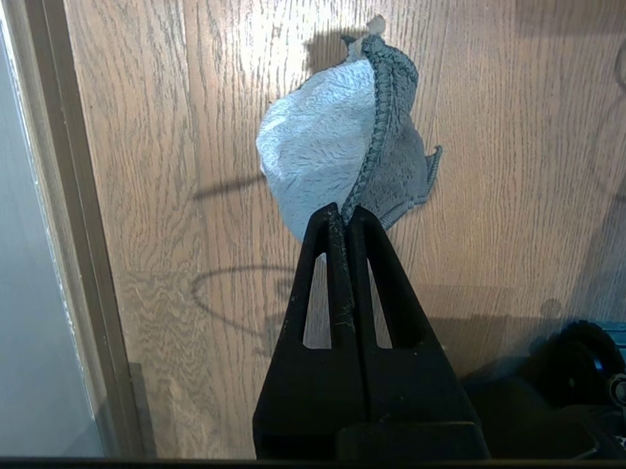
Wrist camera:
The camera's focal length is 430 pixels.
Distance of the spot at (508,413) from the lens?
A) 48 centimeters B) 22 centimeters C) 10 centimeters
A
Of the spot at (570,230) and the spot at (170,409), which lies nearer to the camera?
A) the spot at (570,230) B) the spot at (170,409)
A
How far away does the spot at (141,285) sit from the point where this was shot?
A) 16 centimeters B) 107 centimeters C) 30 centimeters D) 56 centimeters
D
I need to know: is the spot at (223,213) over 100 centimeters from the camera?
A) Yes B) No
B
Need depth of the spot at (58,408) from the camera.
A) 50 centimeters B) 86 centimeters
A
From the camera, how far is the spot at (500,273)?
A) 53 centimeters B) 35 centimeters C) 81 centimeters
A
